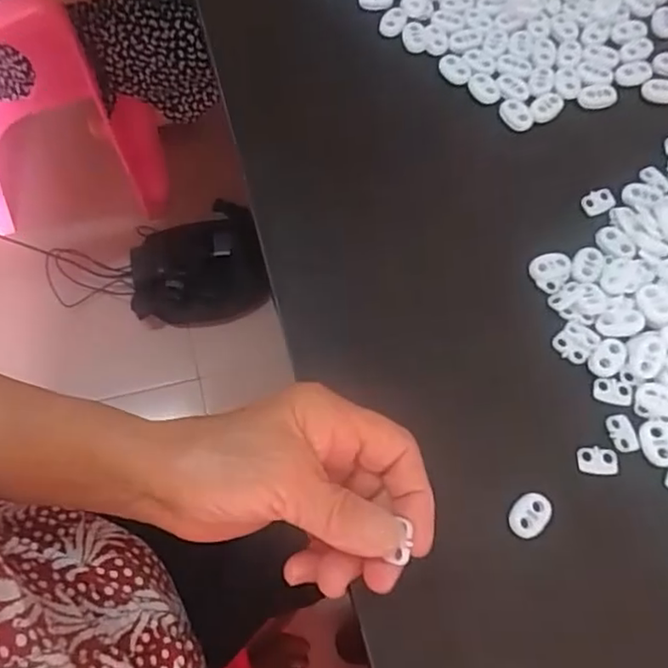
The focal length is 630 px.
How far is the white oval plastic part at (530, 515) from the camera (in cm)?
30.2
